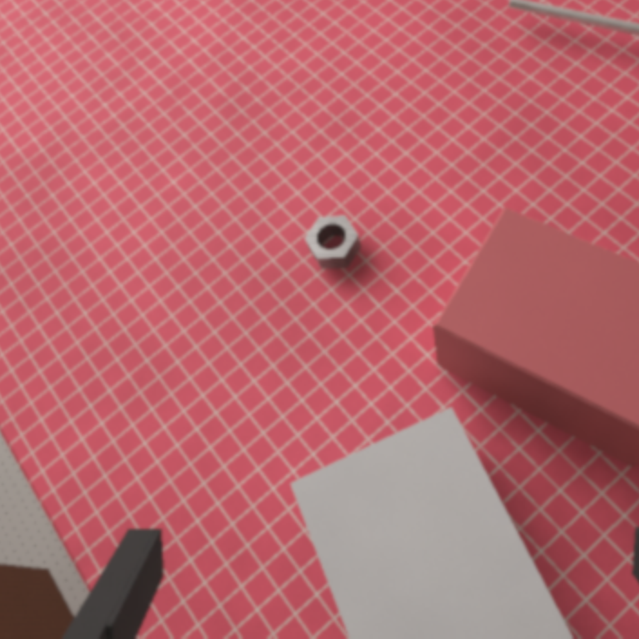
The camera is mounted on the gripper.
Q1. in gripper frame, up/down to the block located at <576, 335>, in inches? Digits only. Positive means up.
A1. 0.7

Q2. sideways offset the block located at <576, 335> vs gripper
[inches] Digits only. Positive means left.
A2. -2.5

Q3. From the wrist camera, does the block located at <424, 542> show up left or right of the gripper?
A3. right

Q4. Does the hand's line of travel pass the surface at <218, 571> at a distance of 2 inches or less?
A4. No.

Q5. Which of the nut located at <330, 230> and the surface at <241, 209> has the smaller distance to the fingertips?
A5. nut located at <330, 230>

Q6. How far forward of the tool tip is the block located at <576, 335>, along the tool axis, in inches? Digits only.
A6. 3.7

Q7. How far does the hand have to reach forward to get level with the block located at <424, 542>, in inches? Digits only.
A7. 2.8

